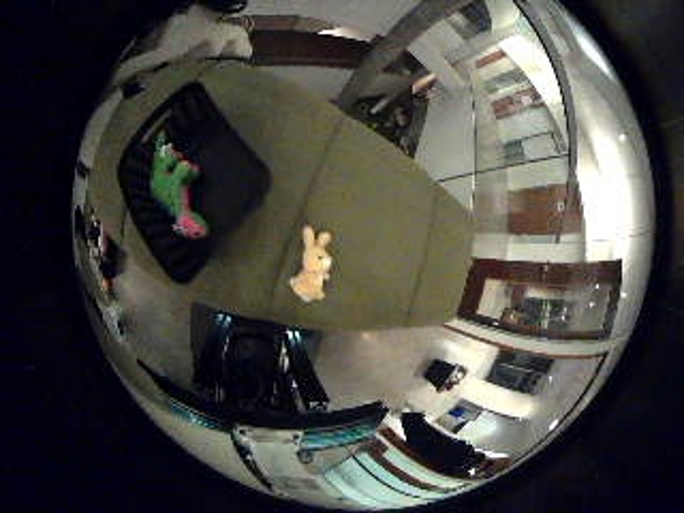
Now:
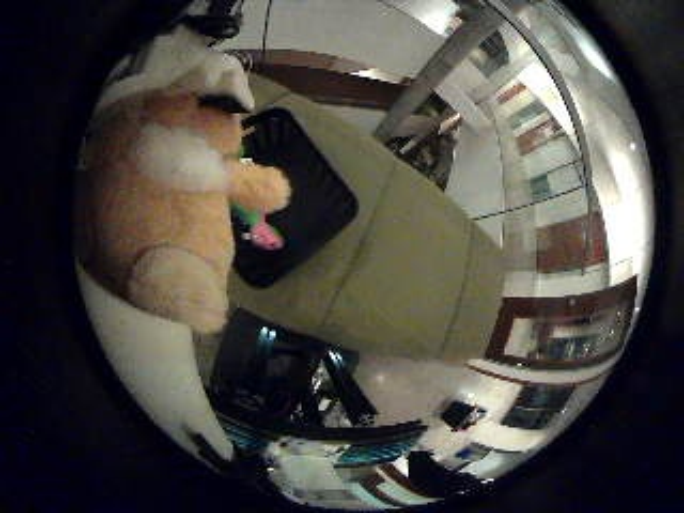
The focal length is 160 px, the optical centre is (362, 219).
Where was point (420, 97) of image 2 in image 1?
[390, 55]
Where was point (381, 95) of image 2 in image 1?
[348, 53]
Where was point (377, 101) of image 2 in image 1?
[343, 60]
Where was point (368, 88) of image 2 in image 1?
[335, 47]
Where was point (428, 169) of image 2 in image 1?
[399, 130]
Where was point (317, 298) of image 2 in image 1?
[257, 281]
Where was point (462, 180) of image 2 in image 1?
[432, 141]
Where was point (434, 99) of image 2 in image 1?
[407, 58]
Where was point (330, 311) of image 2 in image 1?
[273, 292]
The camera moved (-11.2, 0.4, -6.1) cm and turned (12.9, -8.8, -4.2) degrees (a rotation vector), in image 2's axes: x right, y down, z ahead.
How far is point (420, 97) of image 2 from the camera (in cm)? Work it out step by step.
Match in image 1: (390, 55)
Lens distortion: too large to triangulate
Depth by eye ≈ 357.1 cm
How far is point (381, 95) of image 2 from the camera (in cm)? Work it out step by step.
Match in image 1: (348, 53)
Lens distortion: too large to triangulate
Depth by eye ≈ 445.8 cm
